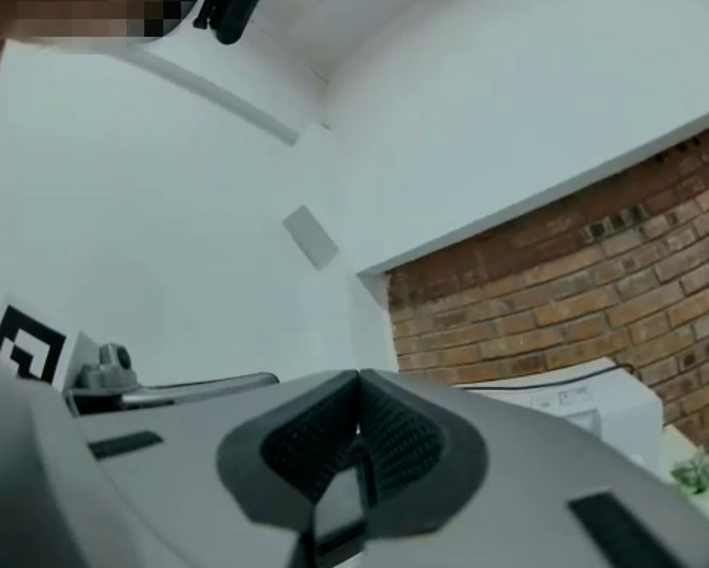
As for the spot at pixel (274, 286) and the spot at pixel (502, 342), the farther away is the spot at pixel (274, 286).
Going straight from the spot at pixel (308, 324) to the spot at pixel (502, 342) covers 61.8 centimeters.
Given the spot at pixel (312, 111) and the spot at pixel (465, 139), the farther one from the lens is the spot at pixel (312, 111).
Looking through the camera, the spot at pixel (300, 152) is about 89.1 centimeters away.
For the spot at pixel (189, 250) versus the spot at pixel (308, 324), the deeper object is the spot at pixel (308, 324).
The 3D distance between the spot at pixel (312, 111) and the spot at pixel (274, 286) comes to 109.7 centimeters.
